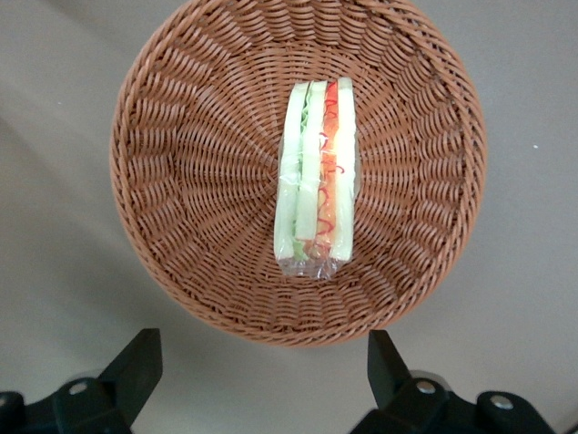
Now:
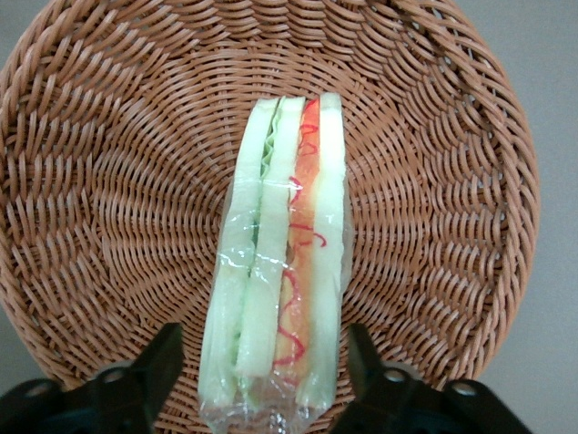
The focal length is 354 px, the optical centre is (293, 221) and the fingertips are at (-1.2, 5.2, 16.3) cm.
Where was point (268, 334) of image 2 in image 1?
[312, 219]
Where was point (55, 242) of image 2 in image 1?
[154, 189]
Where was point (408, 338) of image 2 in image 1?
[403, 252]
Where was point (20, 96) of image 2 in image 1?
[140, 87]
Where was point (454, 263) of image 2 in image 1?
[434, 196]
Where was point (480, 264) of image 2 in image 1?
[450, 193]
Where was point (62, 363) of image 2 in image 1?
[164, 270]
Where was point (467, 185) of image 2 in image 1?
[441, 138]
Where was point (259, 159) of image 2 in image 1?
[299, 122]
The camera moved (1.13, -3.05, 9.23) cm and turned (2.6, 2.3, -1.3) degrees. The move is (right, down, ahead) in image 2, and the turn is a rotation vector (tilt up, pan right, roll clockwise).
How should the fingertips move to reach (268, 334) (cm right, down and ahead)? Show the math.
Match in image 1: (312, 219)
Lens distortion: small
With the camera's turn undone = (312, 219) rotated by (-2.6, -2.3, 1.3) degrees = (298, 235)
Shift in y = 235 - 334 = -99 px
Pixels from centre = 235 - 221 = 14 px
Depth = (focal length · move down - pixels from centre · move ahead) / shift = (354 · (-3.05) - 14 · 9.23) / (-99) = (-1079.7 - 129.22) / (-99) = -1208.92 / (-99) = 12.2 cm
Right of the camera = (x - centre x) · depth / focal length = (268 - 293) · 12.2 / 354 = -0.9 cm
Down from the camera = (y - centre y) · depth / focal length = (334 - 221) · 12.2 / 354 = 3.9 cm
Offset = (right, down, depth) - fingertips = (-0.9, 3.9, 12.2) - (-1.2, 5.2, 16.3) = (0.3, -1.3, -4.1) cm
Between the fingers? no
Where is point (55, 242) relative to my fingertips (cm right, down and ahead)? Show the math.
Match in image 1: (154, 189)
Lens distortion: small
With the camera's turn undone = (154, 189) rotated by (-2.6, -2.3, 1.3) degrees = (138, 201)
Shift in x = 138 - 55 = 83 px
Pixels from centre = 138 - 293 = -155 px
Depth = (focal length · move right - pixels from centre · move ahead) / shift = (354 · 1.13 - (-155) · 9.23) / 83 = (400.02 - (-1430.65)) / 83 = 1830.67 / 83 = 22.1 cm
Right of the camera = (x - centre x) · depth / focal length = (55 - 293) · 22.1 / 354 = -14.9 cm
Down from the camera = (y - centre y) · depth / focal length = (242 - 221) · 22.1 / 354 = 1.3 cm
Offset = (right, down, depth) - fingertips = (-14.9, 1.3, 22.1) - (-1.2, 5.2, 16.3) = (-13.7, -3.9, 5.8) cm
Between the fingers? no
